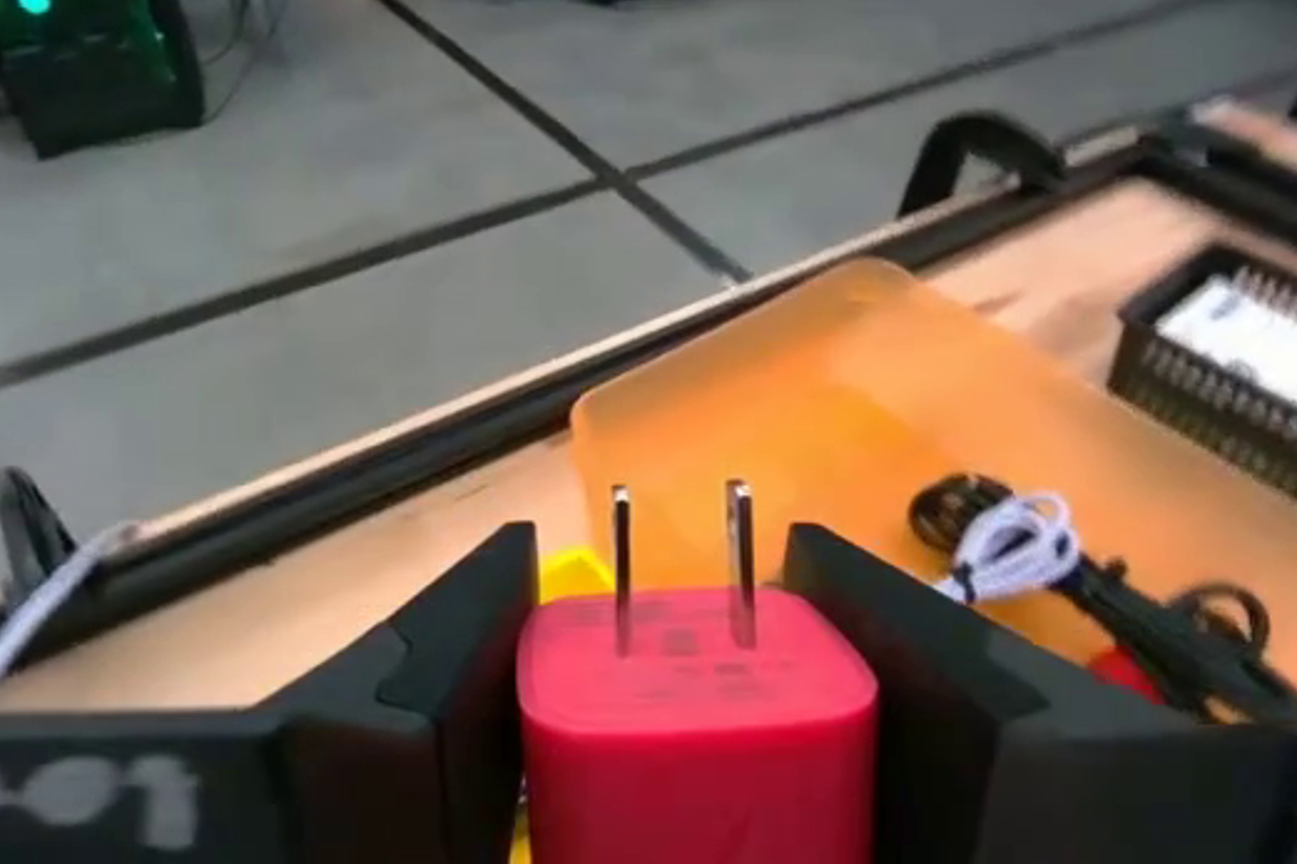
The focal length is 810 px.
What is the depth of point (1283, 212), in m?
0.528
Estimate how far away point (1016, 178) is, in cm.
53.8
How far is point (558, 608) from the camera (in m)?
0.090
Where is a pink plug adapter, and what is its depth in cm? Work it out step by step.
Pixel: (698, 693)
Endpoints: (519, 672), (870, 672)
Apparent size = 870 − 519 = 351 px
Physical size ≈ 3.3 cm
Distance = focal length × physical size ÷ apparent size = 810 × 3.3 ÷ 351 = 7.6 cm
